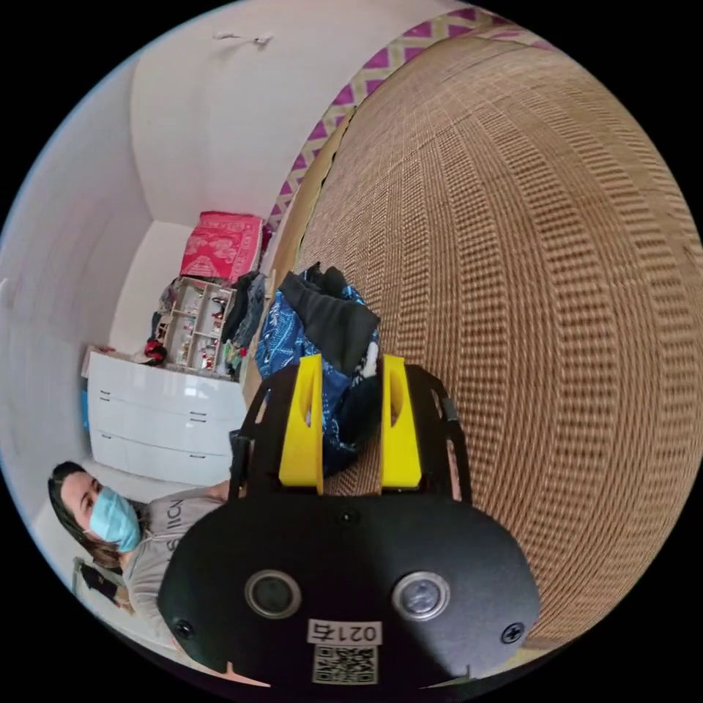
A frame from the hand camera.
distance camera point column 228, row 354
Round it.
2.5 metres
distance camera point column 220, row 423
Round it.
2.0 metres
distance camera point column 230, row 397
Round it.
2.1 metres
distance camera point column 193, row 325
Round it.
2.3 metres
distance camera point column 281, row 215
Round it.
2.1 metres
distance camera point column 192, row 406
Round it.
1.9 metres
